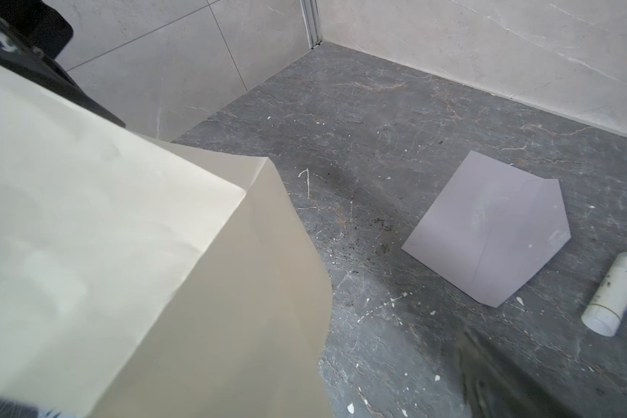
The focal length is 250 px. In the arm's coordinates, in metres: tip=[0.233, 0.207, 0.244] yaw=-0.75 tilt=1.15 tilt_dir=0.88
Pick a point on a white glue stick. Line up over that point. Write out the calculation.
White glue stick: pixel (613, 292)
Where the gripper would land: (362, 385)
Offset right in the image ≈ 0.276 m
Offset up in the image ≈ 0.070 m
Image right, in the arm's axes = (cos(yaw), sin(yaw)) = (cos(-0.75), sin(-0.75)) = (0.732, -0.682)
Image up, in the arm's axes = (-sin(yaw), cos(yaw)) = (0.682, 0.732)
Move = offset right × image right + offset up × image up = 0.276 × (0.732, -0.682) + 0.070 × (0.682, 0.732) = (0.250, -0.137) m
New position = tip + move = (0.233, 0.207) + (0.250, -0.137) = (0.483, 0.070) m
Length of the move = √(0.250² + (-0.137)²) = 0.285 m
Lined up before moving (within 0.02 m)? 0.285 ≥ 0.02, so no
